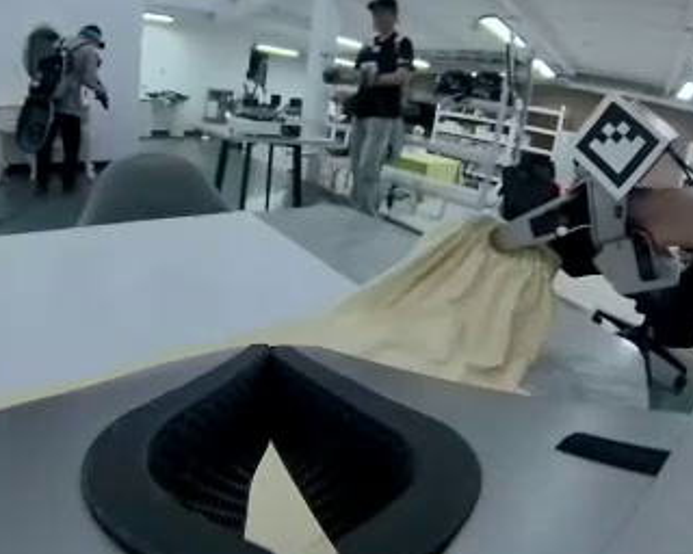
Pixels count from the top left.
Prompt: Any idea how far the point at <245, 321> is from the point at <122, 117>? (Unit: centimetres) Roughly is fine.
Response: 363

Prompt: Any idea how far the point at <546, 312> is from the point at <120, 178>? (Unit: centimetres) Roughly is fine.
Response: 80

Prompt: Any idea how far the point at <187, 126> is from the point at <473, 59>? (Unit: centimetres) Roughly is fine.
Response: 515

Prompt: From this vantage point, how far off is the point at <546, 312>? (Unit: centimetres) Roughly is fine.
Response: 34

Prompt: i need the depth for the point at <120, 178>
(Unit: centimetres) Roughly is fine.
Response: 60

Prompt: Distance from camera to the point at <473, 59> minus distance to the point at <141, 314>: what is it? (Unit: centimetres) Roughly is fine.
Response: 215

